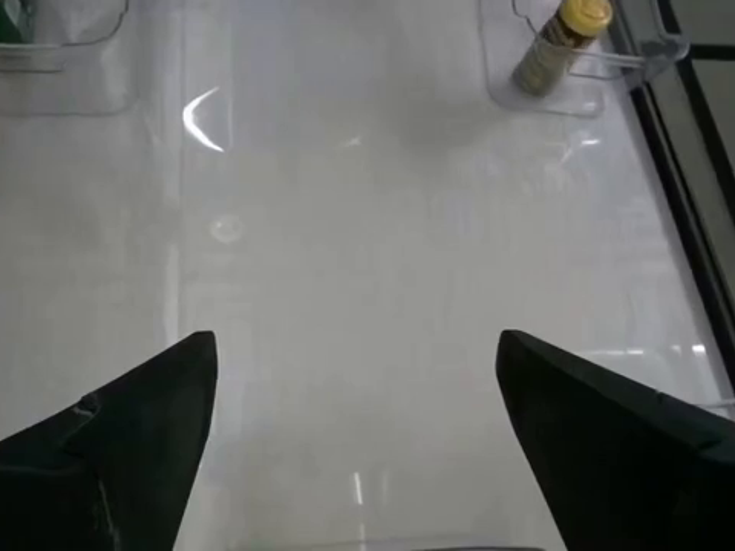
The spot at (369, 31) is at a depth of 58.0 cm.
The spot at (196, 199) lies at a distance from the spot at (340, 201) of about 14.1 cm.
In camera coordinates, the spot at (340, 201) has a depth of 50.2 cm.
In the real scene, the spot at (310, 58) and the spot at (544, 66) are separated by 25.3 cm, point to point.
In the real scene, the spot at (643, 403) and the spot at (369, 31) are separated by 58.9 cm, point to point.
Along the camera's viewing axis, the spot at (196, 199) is 47.0 cm out.
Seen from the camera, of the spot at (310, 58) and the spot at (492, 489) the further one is the spot at (310, 58).
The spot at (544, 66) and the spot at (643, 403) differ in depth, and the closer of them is the spot at (643, 403).
